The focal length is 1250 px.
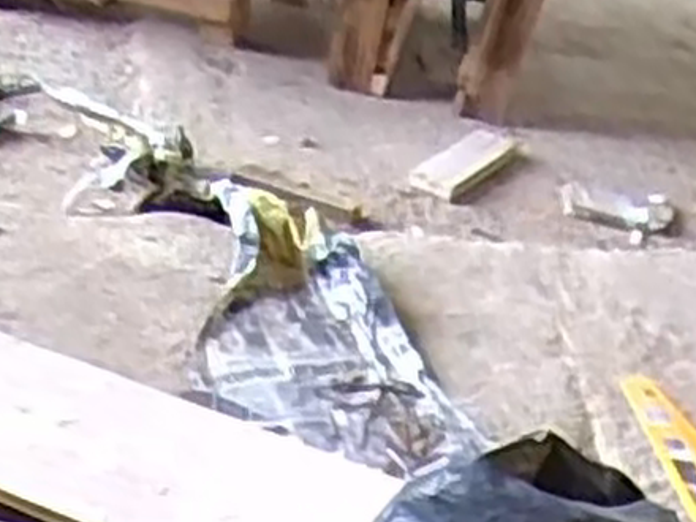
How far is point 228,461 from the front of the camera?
0.84 metres

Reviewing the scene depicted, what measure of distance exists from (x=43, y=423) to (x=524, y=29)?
100.5 centimetres

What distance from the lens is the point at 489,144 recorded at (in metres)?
1.42

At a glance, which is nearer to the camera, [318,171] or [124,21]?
[318,171]

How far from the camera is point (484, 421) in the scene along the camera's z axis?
0.96m

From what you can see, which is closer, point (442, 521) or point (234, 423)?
point (442, 521)

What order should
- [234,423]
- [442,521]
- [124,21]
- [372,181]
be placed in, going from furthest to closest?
[124,21]
[372,181]
[234,423]
[442,521]

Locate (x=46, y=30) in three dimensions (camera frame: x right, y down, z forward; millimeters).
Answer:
(-363, -278, 1494)

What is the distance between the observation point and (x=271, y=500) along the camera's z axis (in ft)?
2.67

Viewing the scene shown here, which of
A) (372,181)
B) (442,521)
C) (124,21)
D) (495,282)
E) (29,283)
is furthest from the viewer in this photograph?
(124,21)

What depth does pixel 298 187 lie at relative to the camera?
128.3 centimetres

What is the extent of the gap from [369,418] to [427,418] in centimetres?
4.6

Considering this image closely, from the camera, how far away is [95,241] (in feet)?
3.51

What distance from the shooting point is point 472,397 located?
3.238 ft

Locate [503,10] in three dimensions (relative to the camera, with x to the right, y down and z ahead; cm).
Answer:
(18.5, -30.2, 156.5)

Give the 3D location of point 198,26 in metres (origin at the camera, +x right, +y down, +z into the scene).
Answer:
(-0.179, -0.281, 1.503)

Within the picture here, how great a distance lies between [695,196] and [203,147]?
553 millimetres

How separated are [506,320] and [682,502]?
0.22 metres

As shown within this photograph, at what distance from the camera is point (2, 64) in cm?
139.2

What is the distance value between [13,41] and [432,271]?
617 mm

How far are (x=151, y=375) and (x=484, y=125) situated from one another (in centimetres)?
66.2

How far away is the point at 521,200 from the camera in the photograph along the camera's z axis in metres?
1.33

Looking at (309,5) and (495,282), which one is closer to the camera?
(495,282)
